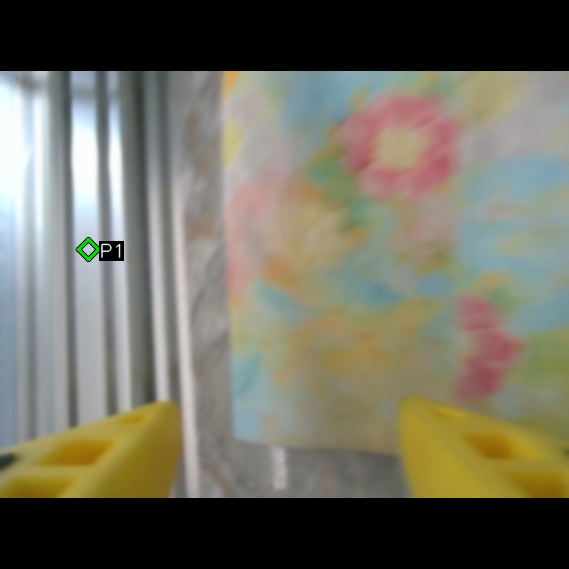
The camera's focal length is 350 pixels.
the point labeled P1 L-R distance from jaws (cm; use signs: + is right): -11
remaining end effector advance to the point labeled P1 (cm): 12
